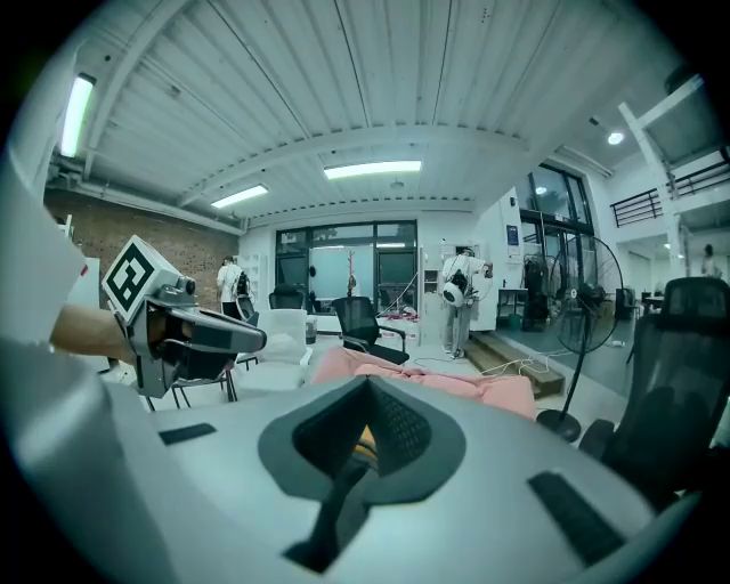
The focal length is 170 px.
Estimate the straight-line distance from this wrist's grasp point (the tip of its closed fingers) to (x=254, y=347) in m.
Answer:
0.131

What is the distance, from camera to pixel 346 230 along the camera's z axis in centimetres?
401.4

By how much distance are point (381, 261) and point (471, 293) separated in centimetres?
219.3

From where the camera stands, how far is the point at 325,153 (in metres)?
2.005

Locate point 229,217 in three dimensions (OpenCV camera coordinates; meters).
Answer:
(-3.472, -1.849, 3.436)

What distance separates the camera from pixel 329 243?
4.094 metres

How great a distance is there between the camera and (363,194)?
10.740ft

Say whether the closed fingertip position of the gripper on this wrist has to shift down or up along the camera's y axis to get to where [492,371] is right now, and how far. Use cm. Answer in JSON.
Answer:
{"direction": "down", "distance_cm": 93.6}

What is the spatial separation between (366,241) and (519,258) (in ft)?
11.633

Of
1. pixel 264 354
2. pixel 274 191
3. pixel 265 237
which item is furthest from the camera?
pixel 265 237

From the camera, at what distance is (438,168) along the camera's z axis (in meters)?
2.290

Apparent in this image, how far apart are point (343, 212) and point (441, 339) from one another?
11.085 ft

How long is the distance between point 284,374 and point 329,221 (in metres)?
3.602

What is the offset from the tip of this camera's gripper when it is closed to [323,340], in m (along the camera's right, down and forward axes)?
(-0.958, 0.999, 3.428)

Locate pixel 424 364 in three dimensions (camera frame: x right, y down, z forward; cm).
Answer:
(82.1, 107.4, 235.2)

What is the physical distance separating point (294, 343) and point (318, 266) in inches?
118.78

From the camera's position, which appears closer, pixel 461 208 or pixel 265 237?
pixel 461 208

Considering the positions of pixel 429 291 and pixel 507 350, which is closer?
pixel 507 350

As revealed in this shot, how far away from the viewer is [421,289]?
10.617ft

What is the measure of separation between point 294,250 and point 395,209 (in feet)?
8.805

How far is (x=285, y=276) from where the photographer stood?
428.1 centimetres

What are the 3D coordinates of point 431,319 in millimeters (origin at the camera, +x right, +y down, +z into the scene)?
(1177, 539, 3100)

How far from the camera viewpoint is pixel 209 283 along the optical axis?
10.775 feet

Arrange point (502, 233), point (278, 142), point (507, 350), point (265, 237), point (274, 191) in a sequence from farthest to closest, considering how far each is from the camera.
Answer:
point (265, 237), point (502, 233), point (274, 191), point (507, 350), point (278, 142)

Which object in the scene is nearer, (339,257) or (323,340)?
(323,340)

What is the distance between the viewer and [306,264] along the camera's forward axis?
418.4 centimetres

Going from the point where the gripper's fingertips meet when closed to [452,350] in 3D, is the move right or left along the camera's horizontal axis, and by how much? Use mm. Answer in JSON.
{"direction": "right", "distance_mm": 1305}
